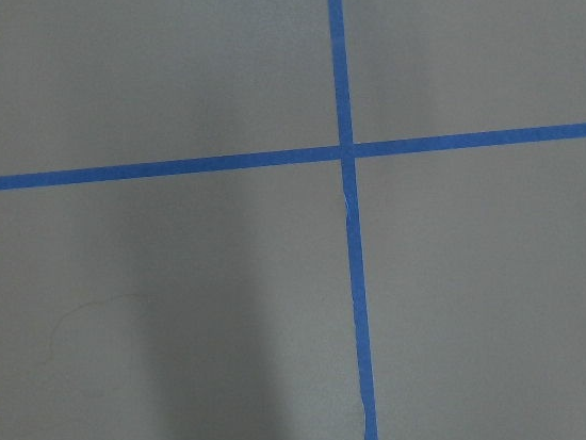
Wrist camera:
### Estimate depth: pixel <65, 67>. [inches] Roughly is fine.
Looks like 16in.

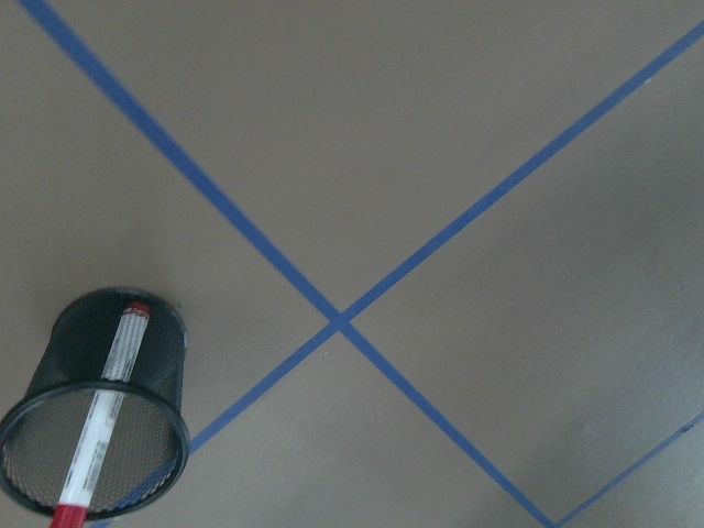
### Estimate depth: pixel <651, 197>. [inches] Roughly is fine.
Looks like 16in.

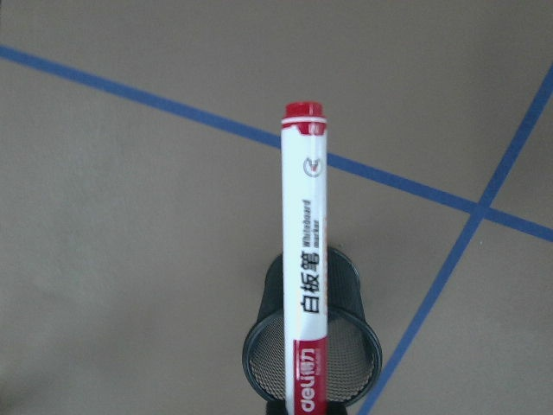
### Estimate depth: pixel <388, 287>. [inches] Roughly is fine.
Looks like 14in.

